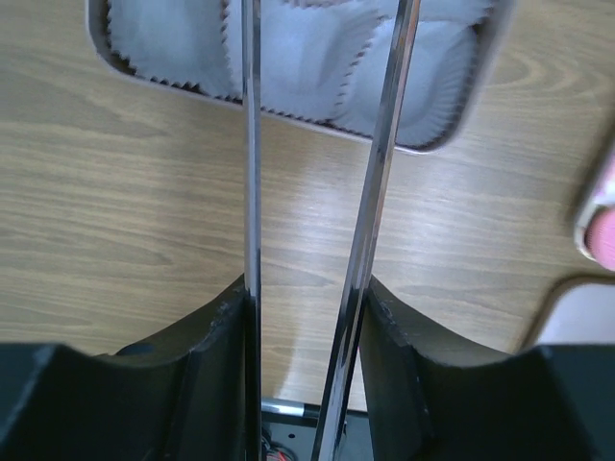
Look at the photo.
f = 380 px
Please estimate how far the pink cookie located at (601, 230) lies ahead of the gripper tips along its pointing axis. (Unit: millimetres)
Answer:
80
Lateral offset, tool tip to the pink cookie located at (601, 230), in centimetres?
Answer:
right 20.0
